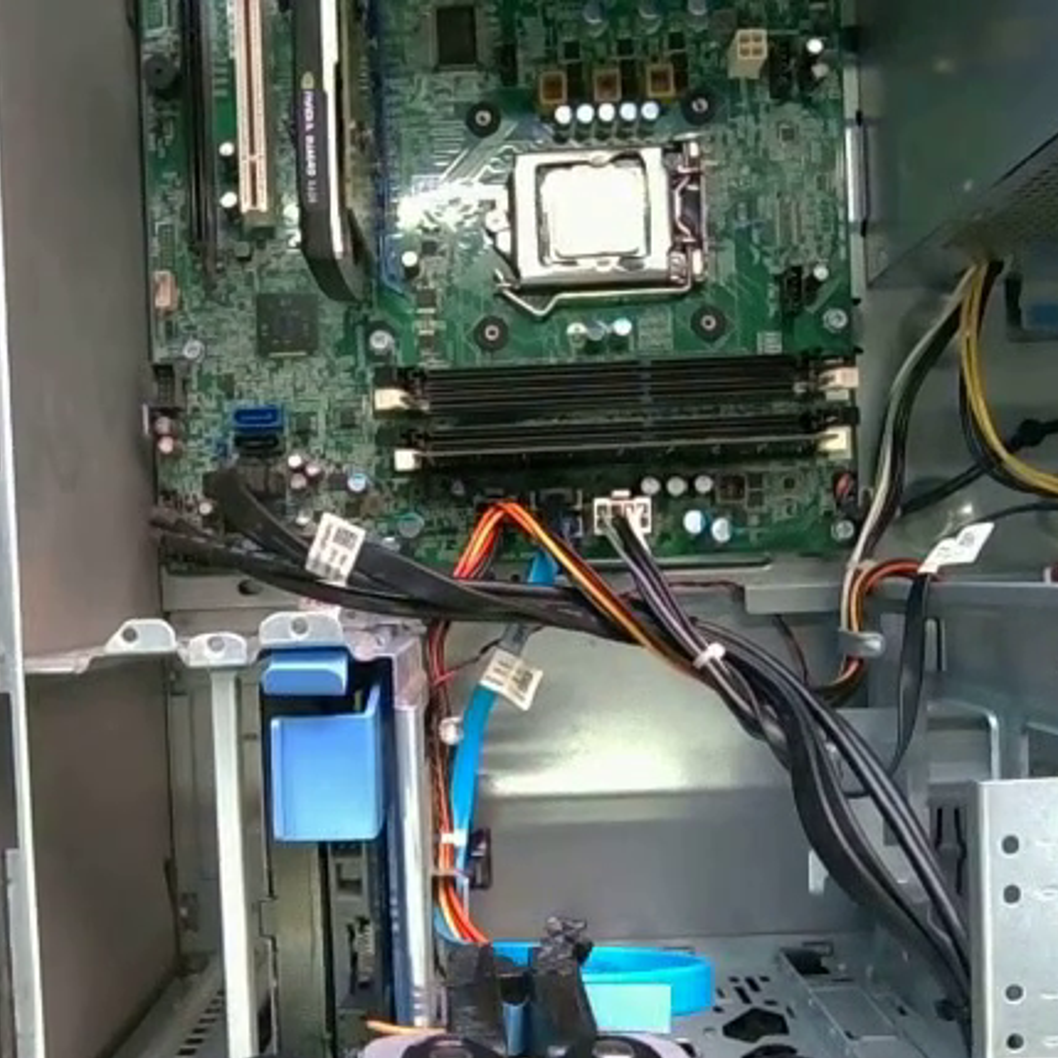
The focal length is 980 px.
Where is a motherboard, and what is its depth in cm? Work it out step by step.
Position in the image: (484, 247)
Opposite edges: (151, 282), (852, 282)
Span in pixels = 852 - 151 = 701 px
Actual span ≈ 24.3 cm
Distance from the camera = focal length * actual span / span in pixels = 980 * 24.3 / 701 = 34.0 cm
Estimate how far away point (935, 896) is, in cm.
23.4
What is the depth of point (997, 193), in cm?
26.0
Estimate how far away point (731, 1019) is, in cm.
31.5
